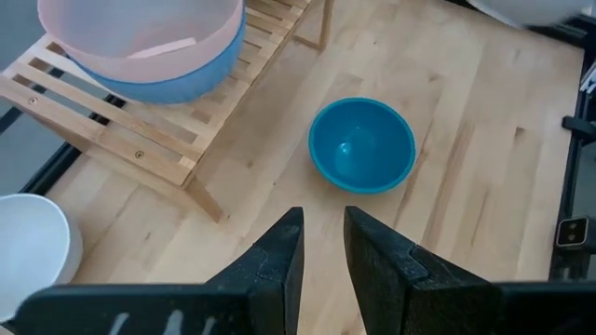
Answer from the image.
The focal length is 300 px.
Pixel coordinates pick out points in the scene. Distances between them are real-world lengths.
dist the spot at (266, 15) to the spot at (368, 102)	191 mm
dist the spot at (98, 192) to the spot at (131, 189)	50 mm
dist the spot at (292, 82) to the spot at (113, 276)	415 mm
